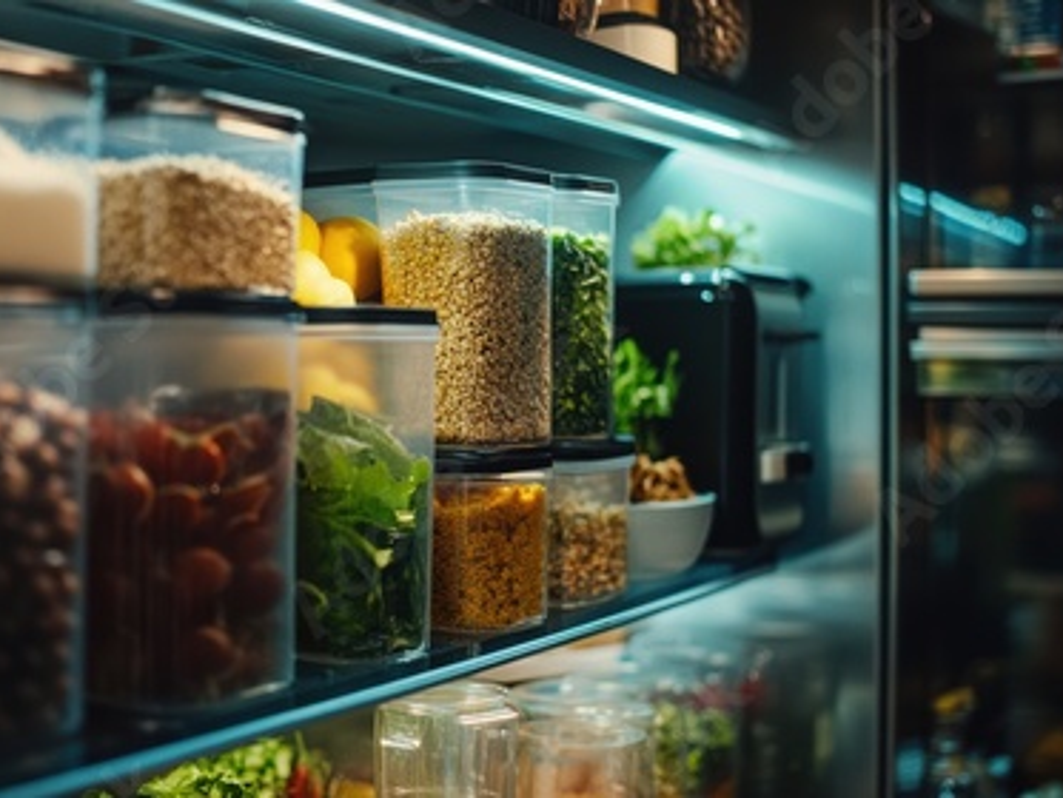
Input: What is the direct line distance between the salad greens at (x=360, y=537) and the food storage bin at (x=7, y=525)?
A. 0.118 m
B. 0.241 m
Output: B.
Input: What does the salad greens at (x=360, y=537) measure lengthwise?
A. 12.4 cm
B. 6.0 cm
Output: A.
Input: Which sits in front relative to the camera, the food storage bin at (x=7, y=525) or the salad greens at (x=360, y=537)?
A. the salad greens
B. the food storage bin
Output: B.
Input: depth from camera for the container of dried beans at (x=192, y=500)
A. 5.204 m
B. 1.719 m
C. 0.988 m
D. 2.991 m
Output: C.
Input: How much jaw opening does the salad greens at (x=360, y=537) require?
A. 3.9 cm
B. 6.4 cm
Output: B.
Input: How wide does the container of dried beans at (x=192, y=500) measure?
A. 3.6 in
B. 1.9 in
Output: A.
